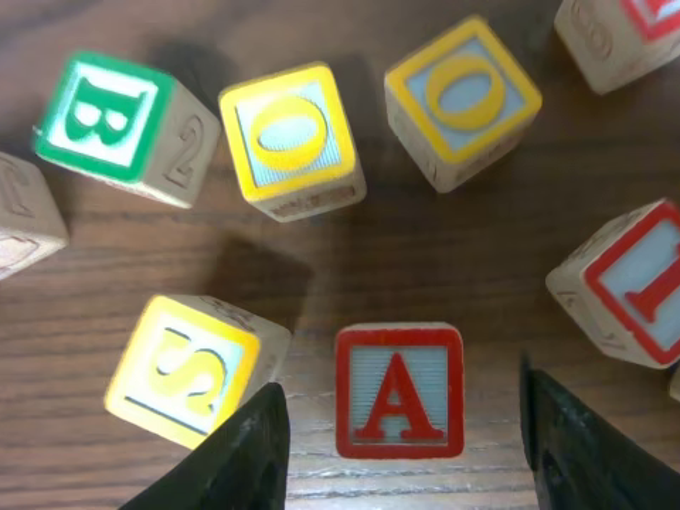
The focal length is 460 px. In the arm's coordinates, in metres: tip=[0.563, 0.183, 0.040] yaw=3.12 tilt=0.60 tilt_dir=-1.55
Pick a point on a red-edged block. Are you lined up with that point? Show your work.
Red-edged block: pixel (400, 360)
Where the gripper would land, going straight down: (394, 413)
Offset right in the image: about 0.001 m
Offset up in the image: about 0.012 m
Image right, in the arm's axes = (cos(yaw), sin(yaw)) = (cos(3.12), sin(3.12)) = (-1.000, 0.022)
Image up, in the arm's axes = (-sin(yaw), cos(yaw)) = (-0.022, -1.000)
Move = offset right * image right + offset up * image up = 0.001 * (-1.000, 0.022) + 0.012 * (-0.022, -1.000) = (-0.001, -0.012) m
New position = tip + move = (0.563, 0.183) + (-0.001, -0.012) = (0.562, 0.171) m
Length of the move = sqrt((-0.001)^2 + (-0.012)^2) = 0.012 m
Lined up (within 0.02 m)? 0.012 < 0.02, so yes
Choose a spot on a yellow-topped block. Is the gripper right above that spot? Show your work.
Yellow-topped block: pixel (299, 170)
Where the gripper would land, going straight down: (394, 413)
Offset right in the image: about -0.023 m
Offset up in the image: about 0.058 m
Image right, in the arm's axes = (cos(yaw), sin(yaw)) = (cos(3.12), sin(3.12)) = (-1.000, 0.022)
Image up, in the arm's axes = (-sin(yaw), cos(yaw)) = (-0.022, -1.000)
Move = offset right * image right + offset up * image up = -0.023 * (-1.000, 0.022) + 0.058 * (-0.022, -1.000) = (0.022, -0.059) m
New position = tip + move = (0.563, 0.183) + (0.022, -0.059) = (0.585, 0.124) m
Length of the move = sqrt(0.022^2 + (-0.059)^2) = 0.063 m
Lined up (within 0.02 m)? 0.063 >= 0.02, so no
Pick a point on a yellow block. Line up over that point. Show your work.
Yellow block: pixel (189, 360)
Where the gripper would land, going straight down: (394, 413)
Offset right in the image: about -0.048 m
Offset up in the image: about 0.011 m
Image right, in the arm's axes = (cos(yaw), sin(yaw)) = (cos(3.12), sin(3.12)) = (-1.000, 0.022)
Image up, in the arm's axes = (-sin(yaw), cos(yaw)) = (-0.022, -1.000)
Move = offset right * image right + offset up * image up = -0.048 * (-1.000, 0.022) + 0.011 * (-0.022, -1.000) = (0.048, -0.012) m
New position = tip + move = (0.563, 0.183) + (0.048, -0.012) = (0.611, 0.171) m
Length of the move = sqrt(0.048^2 + (-0.012)^2) = 0.049 m
Lined up before moving (within 0.02 m)? 0.049 >= 0.02, so no
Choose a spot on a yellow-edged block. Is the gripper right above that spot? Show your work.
Yellow-edged block: pixel (462, 94)
Where the gripper would land, going straight down: (394, 413)
Offset right in the image: about 0.016 m
Offset up in the image: about 0.076 m
Image right, in the arm's axes = (cos(yaw), sin(yaw)) = (cos(3.12), sin(3.12)) = (-1.000, 0.022)
Image up, in the arm's axes = (-sin(yaw), cos(yaw)) = (-0.022, -1.000)
Move = offset right * image right + offset up * image up = 0.016 * (-1.000, 0.022) + 0.076 * (-0.022, -1.000) = (-0.018, -0.076) m
New position = tip + move = (0.563, 0.183) + (-0.018, -0.076) = (0.545, 0.107) m
Length of the move = sqrt((-0.018)^2 + (-0.076)^2) = 0.078 m
Lined up (within 0.02 m)? 0.078 >= 0.02, so no
